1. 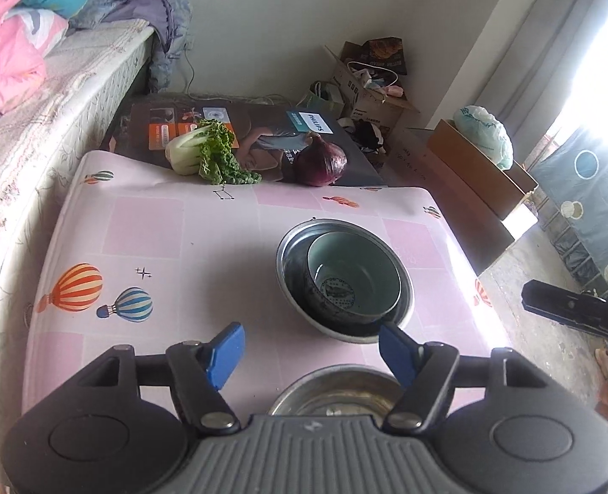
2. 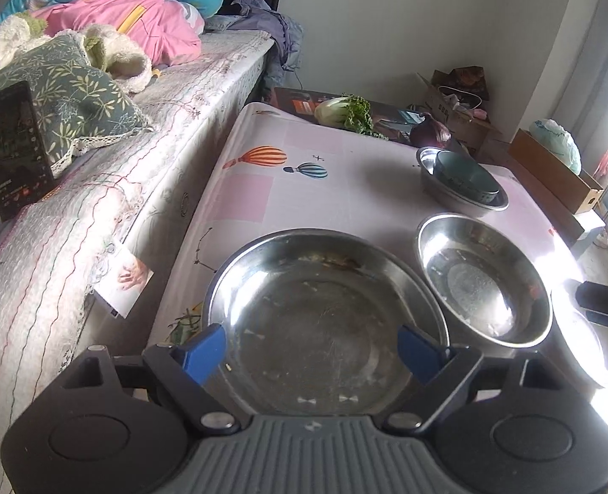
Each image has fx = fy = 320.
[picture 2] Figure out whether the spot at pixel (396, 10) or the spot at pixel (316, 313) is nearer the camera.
The nearer one is the spot at pixel (316, 313).
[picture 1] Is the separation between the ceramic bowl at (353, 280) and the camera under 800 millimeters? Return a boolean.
true
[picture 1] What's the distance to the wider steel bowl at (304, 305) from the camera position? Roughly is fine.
Maybe 319 millimeters.
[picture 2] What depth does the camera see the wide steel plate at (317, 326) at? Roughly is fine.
267 millimeters.
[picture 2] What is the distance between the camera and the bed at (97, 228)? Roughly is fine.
219 millimeters from the camera.
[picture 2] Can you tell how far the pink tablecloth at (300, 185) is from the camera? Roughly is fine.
Estimated at 415 millimeters.
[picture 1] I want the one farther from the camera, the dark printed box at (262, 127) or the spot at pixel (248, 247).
The dark printed box at (262, 127) sits farther back.
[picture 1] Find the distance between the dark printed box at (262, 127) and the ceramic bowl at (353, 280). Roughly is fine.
I'd say 481 millimeters.
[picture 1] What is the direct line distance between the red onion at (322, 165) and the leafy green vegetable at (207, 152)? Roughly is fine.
Around 202 millimeters, point to point.
